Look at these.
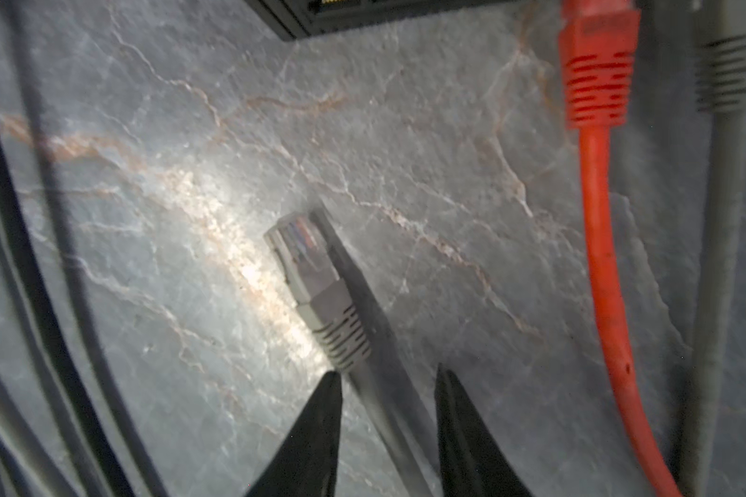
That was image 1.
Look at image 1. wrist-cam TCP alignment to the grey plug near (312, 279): 20 millimeters left / 30 millimeters up.
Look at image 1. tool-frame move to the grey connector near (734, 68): 76 millimeters right / 82 millimeters up / 12 millimeters forward.
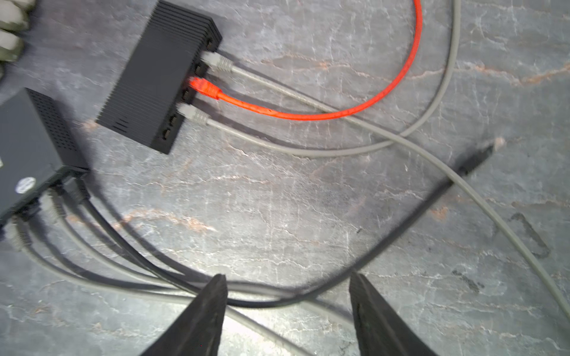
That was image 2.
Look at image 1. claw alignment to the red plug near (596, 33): 46 millimeters right / 88 millimeters up.
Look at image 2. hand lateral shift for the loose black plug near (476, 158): 187 millimeters right.
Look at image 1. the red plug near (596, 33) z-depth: 68 millimeters.
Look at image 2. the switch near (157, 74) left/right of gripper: Left.
